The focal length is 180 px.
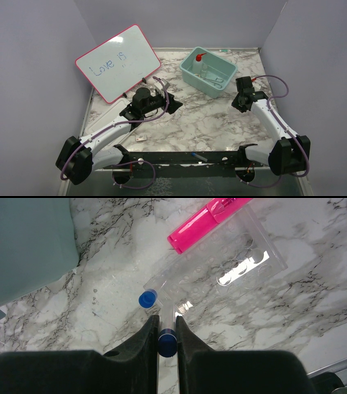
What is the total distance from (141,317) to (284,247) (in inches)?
7.85

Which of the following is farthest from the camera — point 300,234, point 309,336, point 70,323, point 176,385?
point 176,385

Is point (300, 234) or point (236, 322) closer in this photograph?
point (300, 234)

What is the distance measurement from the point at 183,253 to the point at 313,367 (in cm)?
24.7

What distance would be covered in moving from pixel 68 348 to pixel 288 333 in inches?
12.89

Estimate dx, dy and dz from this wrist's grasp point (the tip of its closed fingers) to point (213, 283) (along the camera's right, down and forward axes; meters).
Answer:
(0.055, -0.035, 0.076)

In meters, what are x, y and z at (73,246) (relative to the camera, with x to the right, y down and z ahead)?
(-0.122, -0.062, 0.214)

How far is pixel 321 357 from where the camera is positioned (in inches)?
9.68

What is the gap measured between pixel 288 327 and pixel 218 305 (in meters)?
0.101

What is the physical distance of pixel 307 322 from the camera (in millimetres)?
231

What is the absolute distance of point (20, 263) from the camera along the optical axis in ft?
0.435

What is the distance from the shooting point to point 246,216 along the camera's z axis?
0.643ft

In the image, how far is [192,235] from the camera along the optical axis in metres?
0.201

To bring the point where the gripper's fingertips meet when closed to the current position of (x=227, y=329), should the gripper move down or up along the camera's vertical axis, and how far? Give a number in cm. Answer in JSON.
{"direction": "down", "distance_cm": 2.6}

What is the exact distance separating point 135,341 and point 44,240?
14.0 cm

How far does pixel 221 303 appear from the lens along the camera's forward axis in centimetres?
23.3

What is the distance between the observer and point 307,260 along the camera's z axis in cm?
20.6

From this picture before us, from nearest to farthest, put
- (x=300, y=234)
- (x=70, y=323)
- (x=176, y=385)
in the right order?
(x=300, y=234) → (x=70, y=323) → (x=176, y=385)

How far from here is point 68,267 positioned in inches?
8.07

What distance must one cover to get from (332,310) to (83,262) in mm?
325

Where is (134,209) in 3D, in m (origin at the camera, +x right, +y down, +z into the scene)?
(-0.046, -0.102, 0.204)

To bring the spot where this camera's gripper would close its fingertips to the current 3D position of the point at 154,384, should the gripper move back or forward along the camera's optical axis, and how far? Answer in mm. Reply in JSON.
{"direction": "back", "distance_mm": 50}

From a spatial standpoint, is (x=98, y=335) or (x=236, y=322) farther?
(x=98, y=335)

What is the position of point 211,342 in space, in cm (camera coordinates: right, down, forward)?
(5.3, 6.5, 25.3)

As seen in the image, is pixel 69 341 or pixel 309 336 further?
pixel 69 341

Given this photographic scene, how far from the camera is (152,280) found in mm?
230

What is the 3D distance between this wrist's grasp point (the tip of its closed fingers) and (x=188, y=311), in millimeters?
95
